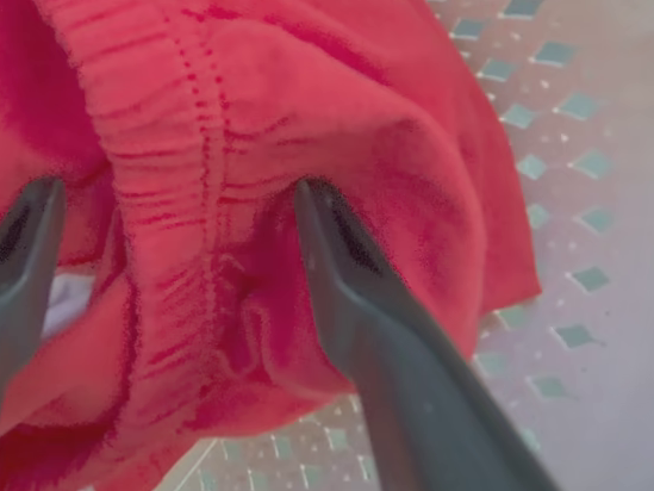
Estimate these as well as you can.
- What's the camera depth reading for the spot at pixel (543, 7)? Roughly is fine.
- About 12 cm
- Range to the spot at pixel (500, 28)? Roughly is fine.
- About 13 cm
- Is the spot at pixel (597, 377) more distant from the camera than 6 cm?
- Yes
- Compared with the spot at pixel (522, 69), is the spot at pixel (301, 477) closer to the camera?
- No
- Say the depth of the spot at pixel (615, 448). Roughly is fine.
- About 12 cm
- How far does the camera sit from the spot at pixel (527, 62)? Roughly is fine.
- About 13 cm
